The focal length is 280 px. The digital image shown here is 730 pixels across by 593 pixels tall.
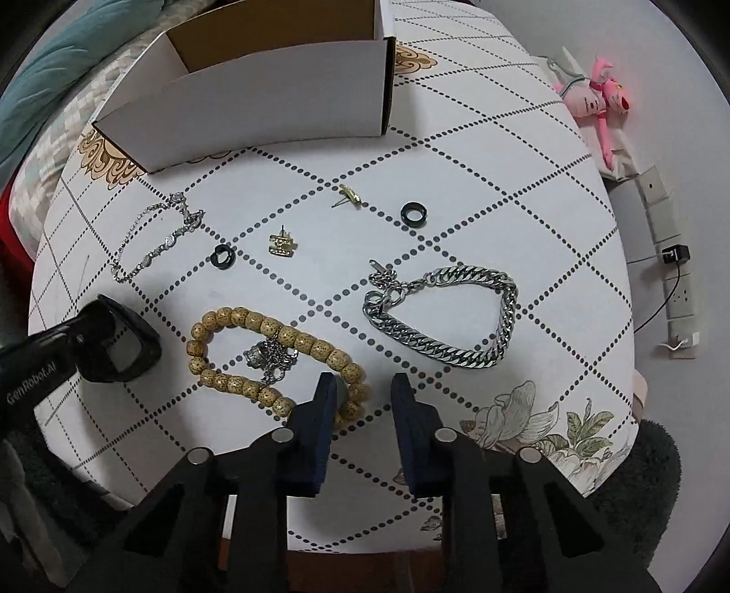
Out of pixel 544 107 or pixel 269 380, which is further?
pixel 544 107

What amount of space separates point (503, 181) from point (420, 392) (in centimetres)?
13.2

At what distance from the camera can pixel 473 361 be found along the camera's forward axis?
0.418 ft

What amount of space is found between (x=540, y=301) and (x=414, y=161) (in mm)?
107

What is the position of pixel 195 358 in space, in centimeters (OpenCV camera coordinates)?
(-8.8, 2.6, 12.8)

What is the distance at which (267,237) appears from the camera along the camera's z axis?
5.50 inches

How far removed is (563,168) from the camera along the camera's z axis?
0.146m

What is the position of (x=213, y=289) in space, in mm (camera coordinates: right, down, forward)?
(-81, -11, 136)

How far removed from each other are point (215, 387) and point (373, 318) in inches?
3.51

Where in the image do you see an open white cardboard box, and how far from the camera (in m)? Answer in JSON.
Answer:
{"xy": [274, 96], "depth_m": 0.110}

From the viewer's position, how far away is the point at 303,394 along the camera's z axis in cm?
12.9

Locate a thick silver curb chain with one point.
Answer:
[506, 319]

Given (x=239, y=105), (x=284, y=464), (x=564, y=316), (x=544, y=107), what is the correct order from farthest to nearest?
1. (x=544, y=107)
2. (x=564, y=316)
3. (x=239, y=105)
4. (x=284, y=464)

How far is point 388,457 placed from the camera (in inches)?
4.92

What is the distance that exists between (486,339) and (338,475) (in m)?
0.101

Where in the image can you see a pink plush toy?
(597,96)

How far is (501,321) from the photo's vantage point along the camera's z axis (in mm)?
131

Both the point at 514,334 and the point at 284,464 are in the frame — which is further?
the point at 514,334

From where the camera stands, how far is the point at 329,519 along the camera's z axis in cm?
12.0

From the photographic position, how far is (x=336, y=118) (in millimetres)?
131

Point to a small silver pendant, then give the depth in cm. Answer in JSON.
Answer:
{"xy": [269, 357], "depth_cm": 13.1}

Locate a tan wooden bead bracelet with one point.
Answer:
(256, 322)
